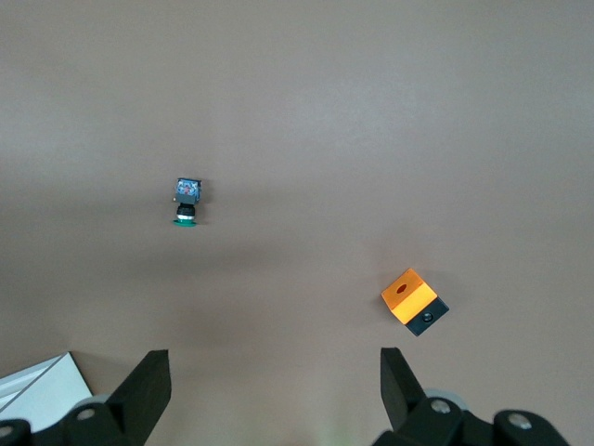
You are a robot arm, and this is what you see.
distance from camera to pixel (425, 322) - 58 centimeters
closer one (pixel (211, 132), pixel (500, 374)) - pixel (211, 132)
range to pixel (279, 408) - 70 centimeters
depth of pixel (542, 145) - 60 centimeters
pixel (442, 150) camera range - 60 centimeters
